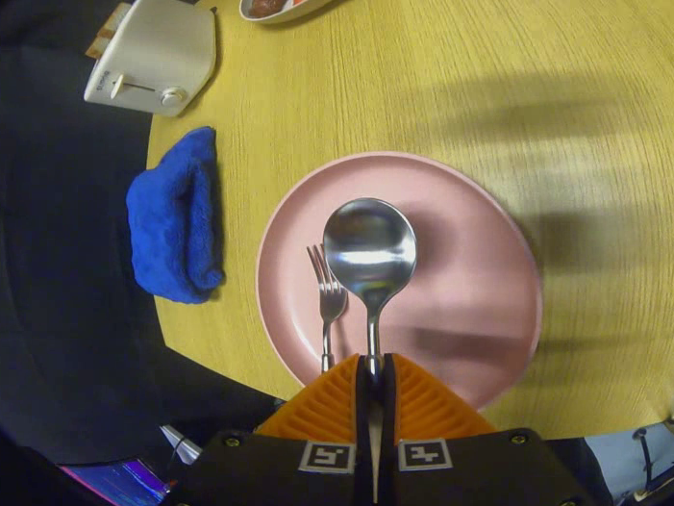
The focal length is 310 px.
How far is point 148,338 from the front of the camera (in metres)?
0.737

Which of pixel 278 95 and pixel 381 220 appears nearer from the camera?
pixel 381 220

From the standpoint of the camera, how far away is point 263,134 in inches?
10.63

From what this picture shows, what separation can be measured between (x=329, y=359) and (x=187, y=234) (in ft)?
0.611

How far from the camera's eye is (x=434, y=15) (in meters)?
0.169

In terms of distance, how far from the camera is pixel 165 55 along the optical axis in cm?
25.3

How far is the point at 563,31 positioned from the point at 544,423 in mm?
317

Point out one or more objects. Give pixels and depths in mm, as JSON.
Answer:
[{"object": "folded blue cloth", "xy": [175, 215], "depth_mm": 272}, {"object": "white toaster", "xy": [151, 55], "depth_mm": 238}, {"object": "steel spoon", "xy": [369, 249], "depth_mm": 134}, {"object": "pink plate", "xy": [471, 300], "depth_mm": 172}, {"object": "small steel fork", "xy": [329, 297], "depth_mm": 229}]

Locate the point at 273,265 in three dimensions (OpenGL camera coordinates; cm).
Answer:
(-4.9, -1.2, -24.0)

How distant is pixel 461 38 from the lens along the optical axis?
0.161m

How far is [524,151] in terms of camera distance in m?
0.152

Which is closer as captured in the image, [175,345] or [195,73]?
[195,73]

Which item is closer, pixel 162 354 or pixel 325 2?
pixel 325 2

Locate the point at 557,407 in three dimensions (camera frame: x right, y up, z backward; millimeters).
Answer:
(140, -122, -147)

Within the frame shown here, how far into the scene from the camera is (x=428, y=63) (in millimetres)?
177

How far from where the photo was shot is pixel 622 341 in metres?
0.124

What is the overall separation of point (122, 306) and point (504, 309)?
87.2cm

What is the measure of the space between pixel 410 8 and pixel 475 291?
260mm
